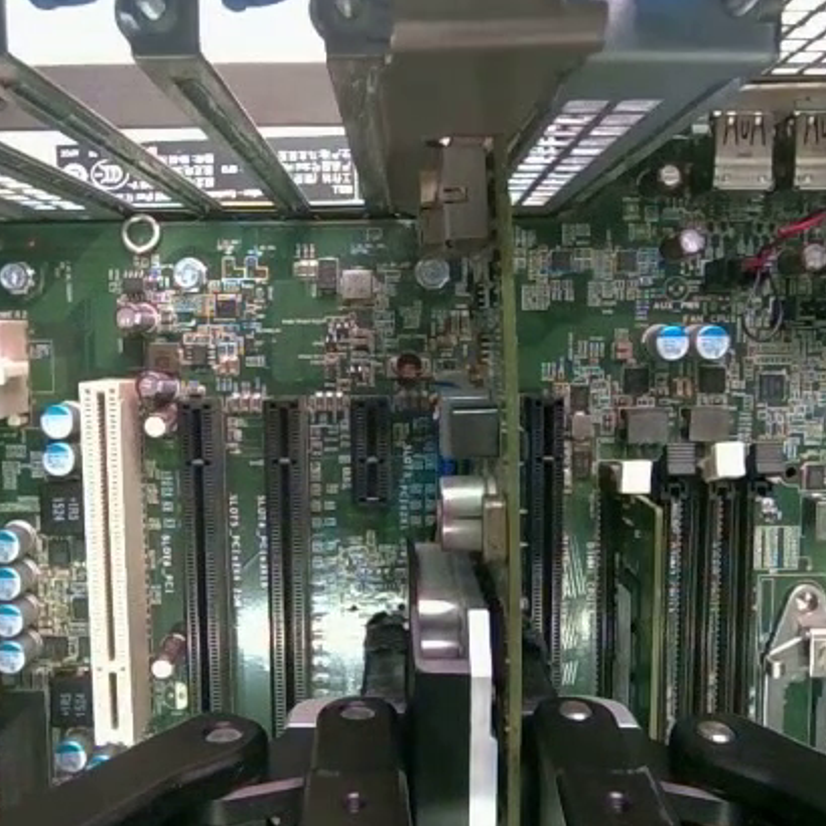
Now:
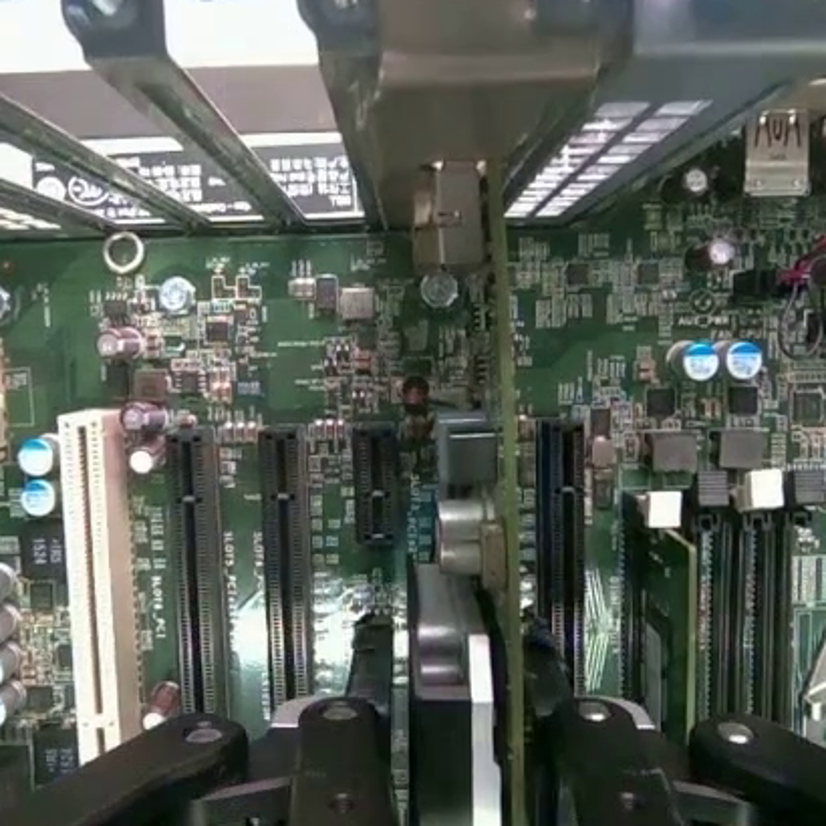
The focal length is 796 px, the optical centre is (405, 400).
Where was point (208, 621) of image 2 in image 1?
[214, 576]
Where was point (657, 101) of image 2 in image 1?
[615, 99]
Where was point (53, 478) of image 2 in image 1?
[72, 441]
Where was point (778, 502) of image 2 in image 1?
[741, 472]
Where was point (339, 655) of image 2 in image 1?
[335, 611]
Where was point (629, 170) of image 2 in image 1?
[601, 161]
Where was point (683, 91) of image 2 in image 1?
[636, 91]
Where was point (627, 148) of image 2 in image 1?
[595, 141]
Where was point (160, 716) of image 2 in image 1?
[167, 663]
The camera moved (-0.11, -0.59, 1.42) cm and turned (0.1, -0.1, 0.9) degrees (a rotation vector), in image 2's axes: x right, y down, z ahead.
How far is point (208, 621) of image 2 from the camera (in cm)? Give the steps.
Same point in image 1: (214, 576)
Lens distortion: small
Without the rotation = (214, 576) rotated by (-0.1, 0.1, -0.9) degrees = (218, 580)
Parallax in y = 580 - 621 = -41 px
Pixels from centre = 580 - 400 = 180 px
Depth = (focal length × move down - pixels from centre × move ahead) / parallax = (796 × (-0.59) - 180 × 1.42) / (-41) = (-469.64 - 255.6) / (-41) = -725.24 / (-41) = 17.7 cm
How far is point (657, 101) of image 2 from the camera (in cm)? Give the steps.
Same point in image 1: (615, 99)
Lens distortion: small
Without the rotation = (615, 99) rotated by (-0.1, 0.1, -0.9) degrees = (612, 97)
Parallax in x = 612 - 657 = -45 px
Pixels from centre = 612 - 405 = 207 px
Depth = (focal length × move right - pixels from centre × move ahead) / parallax = (796 × (-0.11) - 207 × 1.42) / (-45) = (-87.56 - 293.94) / (-45) = -381.5 / (-45) = 8.5 cm
